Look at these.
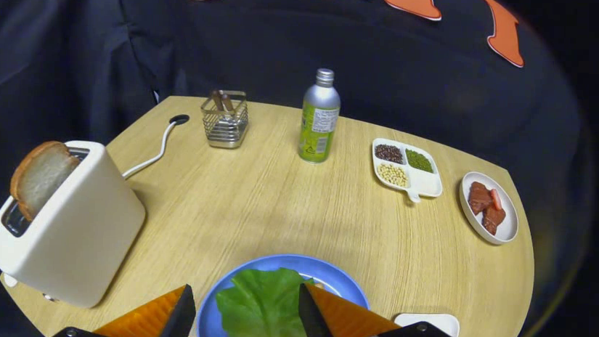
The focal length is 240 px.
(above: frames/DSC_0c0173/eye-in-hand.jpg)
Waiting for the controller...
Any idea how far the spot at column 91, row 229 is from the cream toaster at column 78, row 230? 22 millimetres.
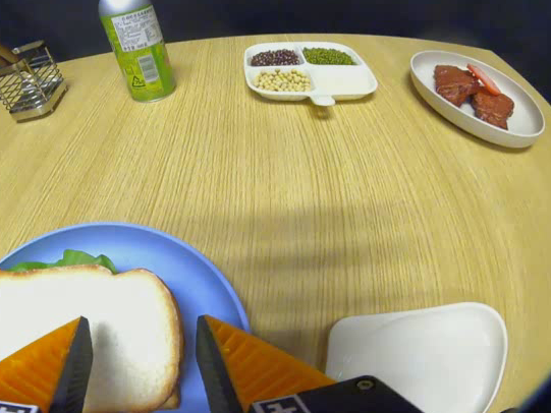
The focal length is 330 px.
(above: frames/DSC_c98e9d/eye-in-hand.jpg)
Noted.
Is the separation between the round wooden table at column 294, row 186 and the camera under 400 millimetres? Yes.
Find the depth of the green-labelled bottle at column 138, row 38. 298 millimetres.
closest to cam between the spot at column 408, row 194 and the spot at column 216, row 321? The spot at column 216, row 321.
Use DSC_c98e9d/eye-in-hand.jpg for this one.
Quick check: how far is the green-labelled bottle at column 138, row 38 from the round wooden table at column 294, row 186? 246 millimetres.
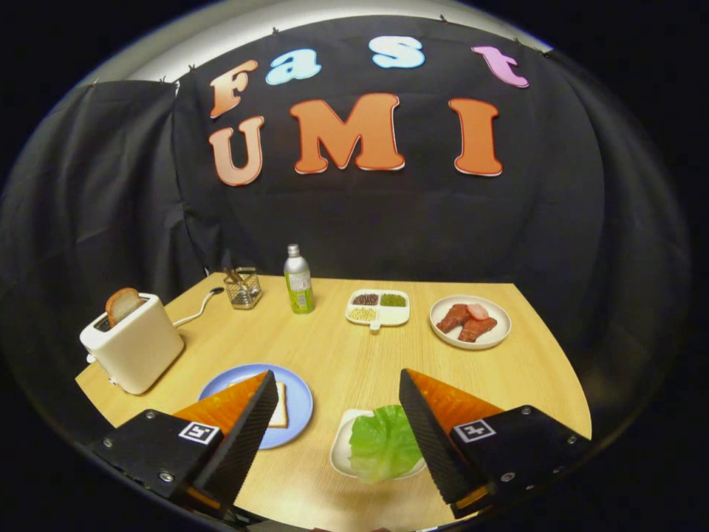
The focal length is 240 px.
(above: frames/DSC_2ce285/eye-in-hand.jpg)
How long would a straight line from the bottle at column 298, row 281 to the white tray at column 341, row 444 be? 422 millimetres.
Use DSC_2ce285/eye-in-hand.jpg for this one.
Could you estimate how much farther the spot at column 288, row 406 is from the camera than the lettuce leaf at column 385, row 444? 81 millimetres.
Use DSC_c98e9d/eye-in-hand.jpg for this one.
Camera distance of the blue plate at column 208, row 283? 189 millimetres.
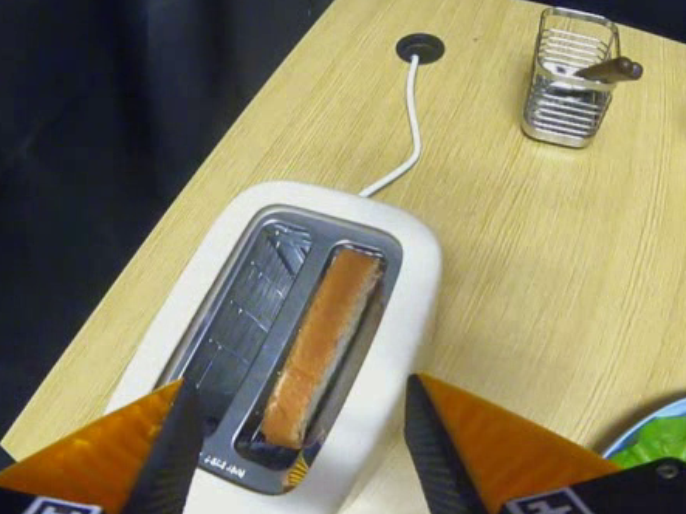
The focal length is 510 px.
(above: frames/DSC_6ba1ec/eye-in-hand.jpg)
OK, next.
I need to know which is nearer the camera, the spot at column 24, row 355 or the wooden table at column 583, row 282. The wooden table at column 583, row 282.
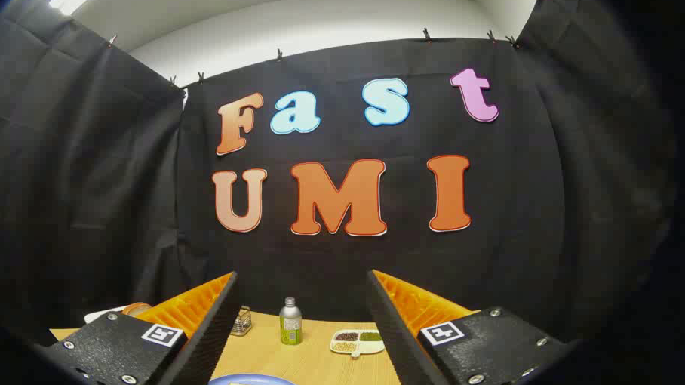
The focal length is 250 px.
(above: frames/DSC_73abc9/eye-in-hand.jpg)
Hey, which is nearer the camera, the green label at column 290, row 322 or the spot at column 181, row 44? The green label at column 290, row 322.
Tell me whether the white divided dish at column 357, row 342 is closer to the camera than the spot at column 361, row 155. Yes.
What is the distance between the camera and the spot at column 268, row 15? 1461 millimetres.
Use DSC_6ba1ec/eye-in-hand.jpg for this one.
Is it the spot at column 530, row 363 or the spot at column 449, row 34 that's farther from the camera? The spot at column 449, row 34.
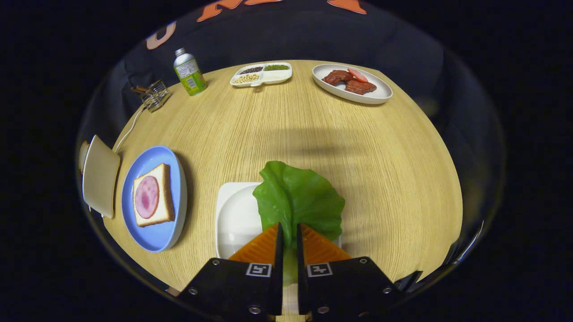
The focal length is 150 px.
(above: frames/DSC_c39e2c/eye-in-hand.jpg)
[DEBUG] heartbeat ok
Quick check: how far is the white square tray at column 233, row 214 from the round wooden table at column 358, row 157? 191 millimetres.
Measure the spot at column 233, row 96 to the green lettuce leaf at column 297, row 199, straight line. 296 millimetres.
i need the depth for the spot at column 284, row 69 316 millimetres.
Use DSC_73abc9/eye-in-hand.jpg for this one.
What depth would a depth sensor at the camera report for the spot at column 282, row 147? 1016 millimetres.
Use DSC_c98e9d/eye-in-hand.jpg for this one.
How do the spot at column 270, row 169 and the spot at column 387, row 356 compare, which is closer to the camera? The spot at column 387, row 356.
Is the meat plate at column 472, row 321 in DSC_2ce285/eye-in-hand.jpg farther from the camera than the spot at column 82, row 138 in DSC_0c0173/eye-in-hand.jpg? No.
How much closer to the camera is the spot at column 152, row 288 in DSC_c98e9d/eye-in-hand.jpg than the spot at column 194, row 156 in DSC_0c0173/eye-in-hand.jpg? 286 millimetres.
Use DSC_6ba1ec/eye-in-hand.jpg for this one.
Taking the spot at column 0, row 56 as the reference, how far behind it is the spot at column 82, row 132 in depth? 180 millimetres.
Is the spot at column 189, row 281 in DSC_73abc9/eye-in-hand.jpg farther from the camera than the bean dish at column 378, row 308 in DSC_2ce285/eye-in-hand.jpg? Yes.
